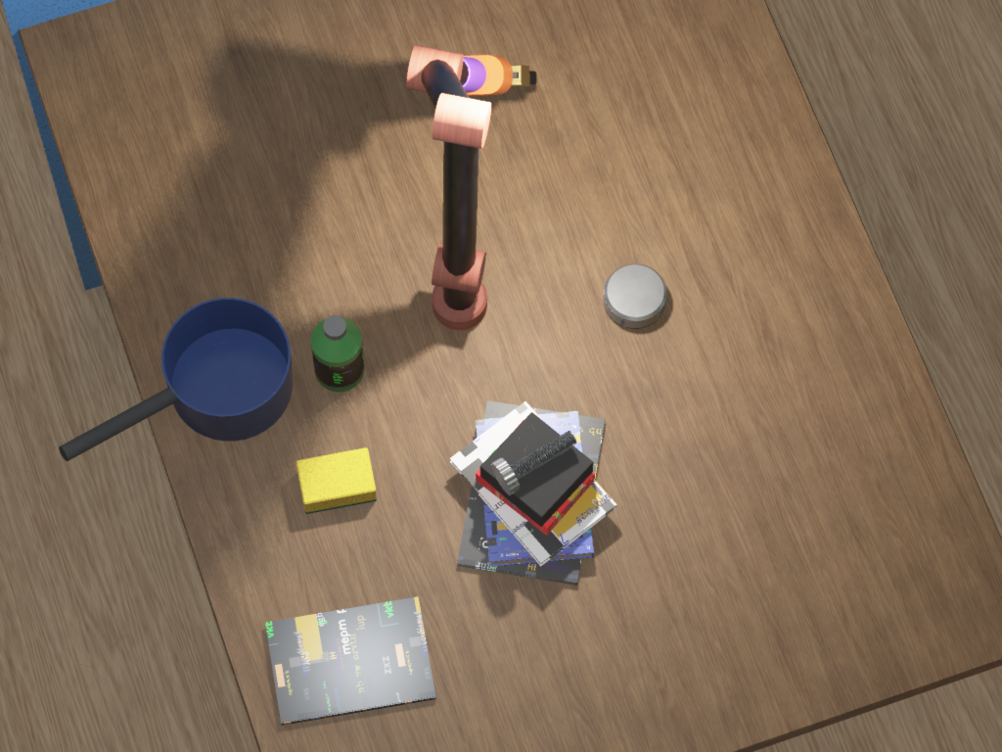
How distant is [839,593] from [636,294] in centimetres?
48.8

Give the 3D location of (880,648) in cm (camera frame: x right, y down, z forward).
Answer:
(49.2, 35.4, 410.1)

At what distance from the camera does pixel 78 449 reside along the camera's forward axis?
4.076 metres

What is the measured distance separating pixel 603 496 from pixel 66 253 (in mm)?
1488

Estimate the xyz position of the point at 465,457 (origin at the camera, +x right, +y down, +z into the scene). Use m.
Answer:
(-0.047, 0.107, 4.155)

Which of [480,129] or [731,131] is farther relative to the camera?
[731,131]

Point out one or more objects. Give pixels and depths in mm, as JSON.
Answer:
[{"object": "bottle", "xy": [338, 353], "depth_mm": 4136}, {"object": "can", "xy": [635, 296], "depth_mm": 4253}]

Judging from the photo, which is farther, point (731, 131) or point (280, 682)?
point (731, 131)

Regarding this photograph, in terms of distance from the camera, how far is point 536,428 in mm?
4102

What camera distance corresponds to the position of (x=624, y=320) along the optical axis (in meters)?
4.249

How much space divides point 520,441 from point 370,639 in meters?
0.322

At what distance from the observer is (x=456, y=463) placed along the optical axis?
4.152 metres

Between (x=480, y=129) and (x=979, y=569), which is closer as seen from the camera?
(x=480, y=129)

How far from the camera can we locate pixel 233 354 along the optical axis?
4252 millimetres

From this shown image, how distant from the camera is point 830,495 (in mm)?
4182

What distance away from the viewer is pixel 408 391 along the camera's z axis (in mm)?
4237

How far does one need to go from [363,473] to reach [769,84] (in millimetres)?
817

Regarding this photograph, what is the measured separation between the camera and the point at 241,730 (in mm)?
4976
